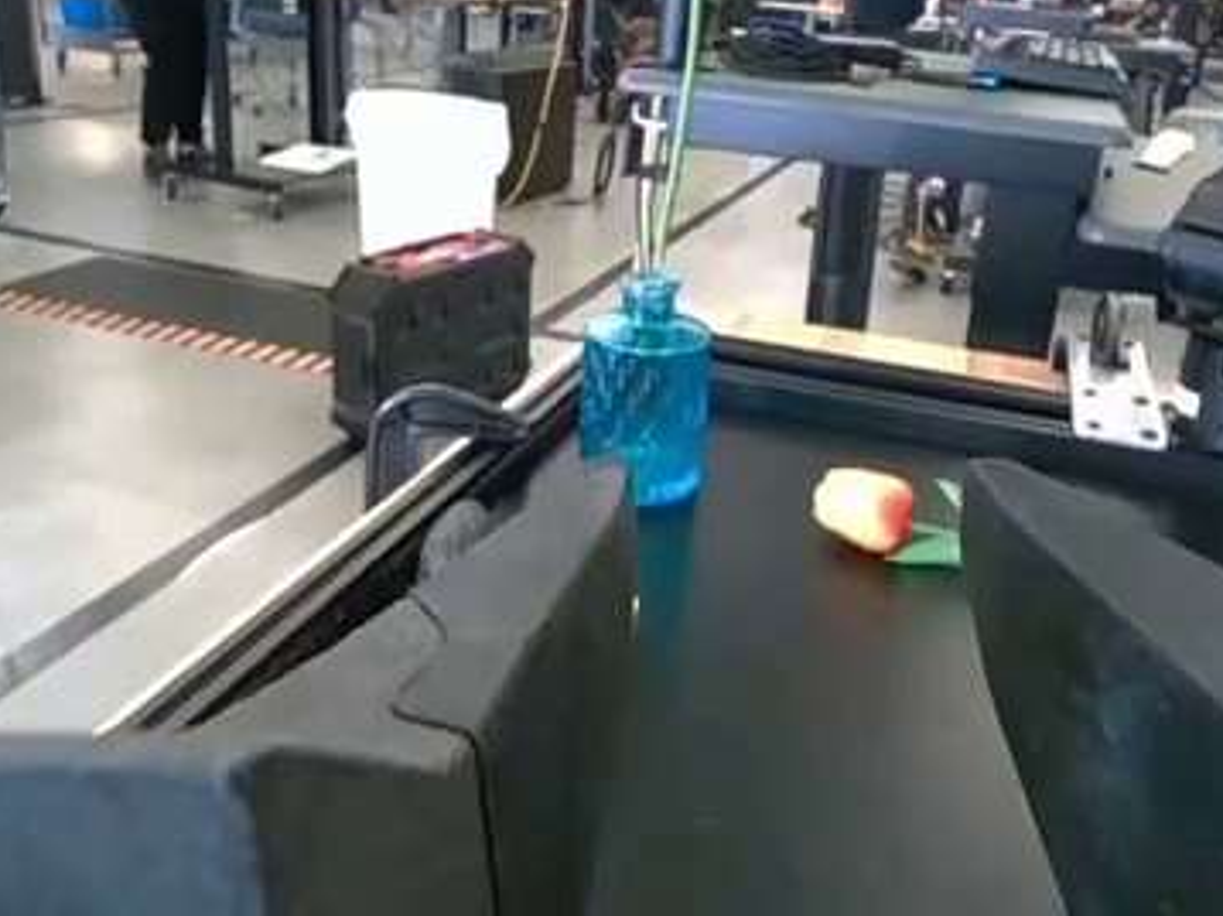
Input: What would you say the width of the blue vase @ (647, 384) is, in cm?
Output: 6.1 centimetres.
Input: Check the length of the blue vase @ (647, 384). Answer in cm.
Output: 11.3 centimetres.
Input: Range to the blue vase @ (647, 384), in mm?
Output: 525 millimetres.
